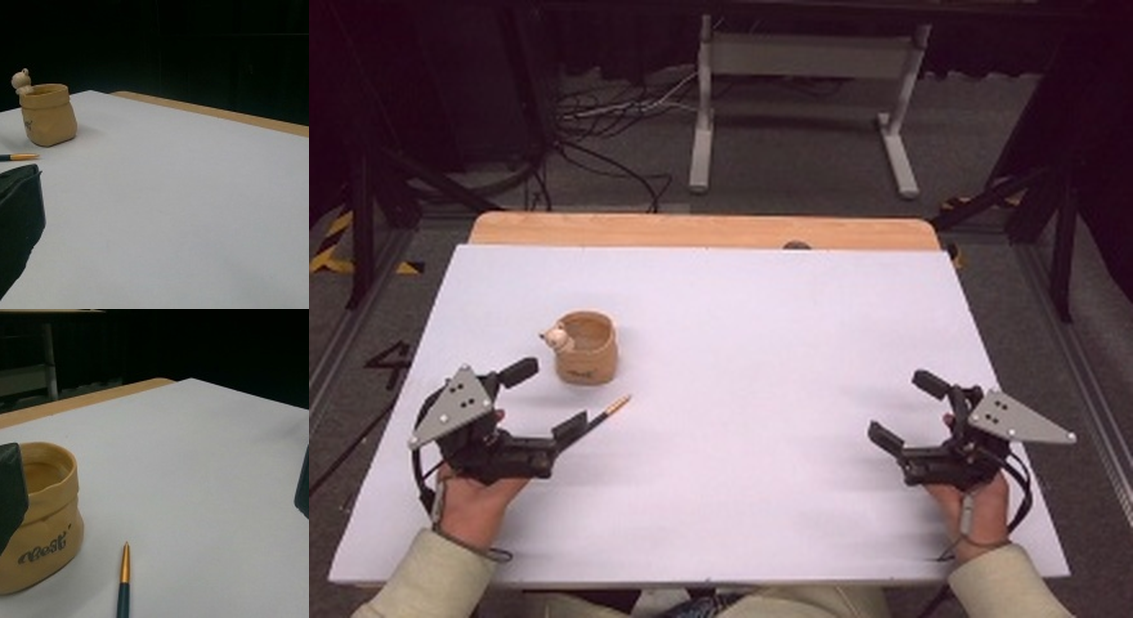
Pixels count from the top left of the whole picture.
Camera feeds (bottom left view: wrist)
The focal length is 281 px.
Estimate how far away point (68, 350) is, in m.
2.345
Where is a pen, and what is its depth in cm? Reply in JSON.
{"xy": [124, 582], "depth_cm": 19.6}
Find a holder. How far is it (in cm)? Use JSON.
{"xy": [38, 515], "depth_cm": 16.8}
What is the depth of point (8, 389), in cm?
173.2
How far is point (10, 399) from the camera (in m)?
2.167
